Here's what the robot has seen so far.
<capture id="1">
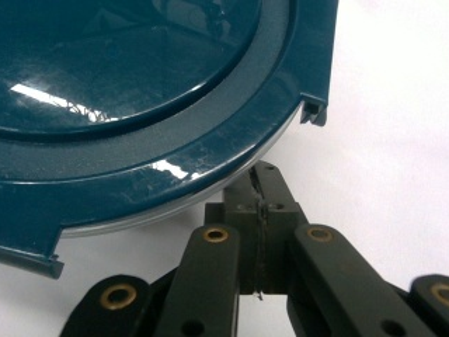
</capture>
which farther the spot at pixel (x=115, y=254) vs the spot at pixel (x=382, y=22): The spot at pixel (x=382, y=22).
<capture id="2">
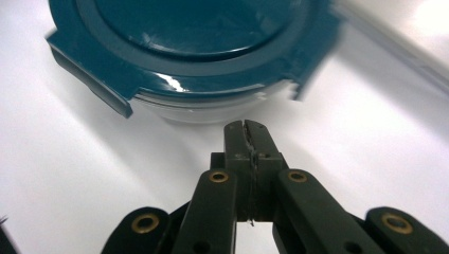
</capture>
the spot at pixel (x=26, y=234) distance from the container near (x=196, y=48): 5.7 in.
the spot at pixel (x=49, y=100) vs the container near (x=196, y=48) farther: The spot at pixel (x=49, y=100).
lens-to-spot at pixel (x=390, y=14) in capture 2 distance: 7.9 in.
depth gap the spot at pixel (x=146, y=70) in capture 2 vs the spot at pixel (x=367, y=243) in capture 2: 2.1 in.
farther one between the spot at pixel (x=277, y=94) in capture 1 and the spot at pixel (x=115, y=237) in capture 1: The spot at pixel (x=115, y=237) in capture 1.
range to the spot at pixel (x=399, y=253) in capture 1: 5.9 in.
